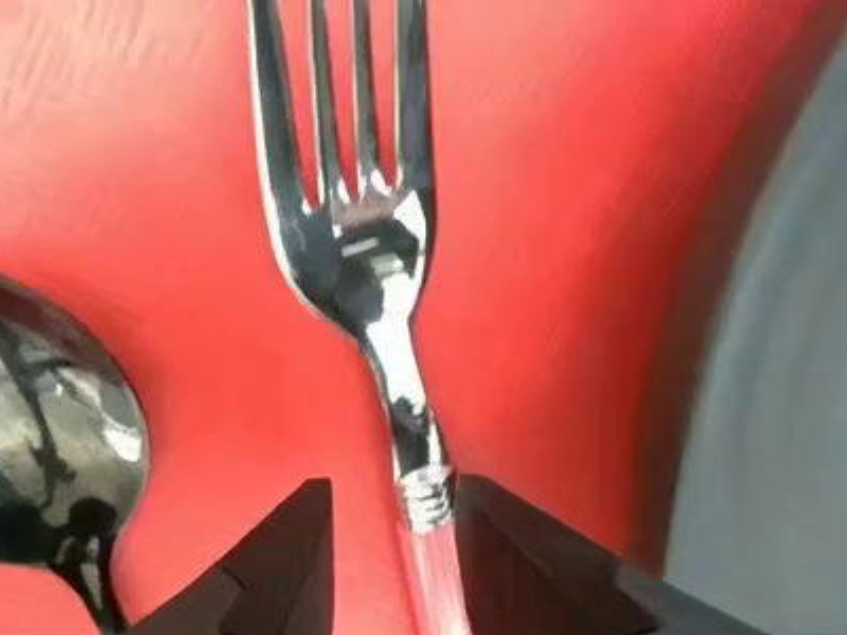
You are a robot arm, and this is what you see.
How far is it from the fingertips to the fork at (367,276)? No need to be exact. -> Estimated at 0.04 m.
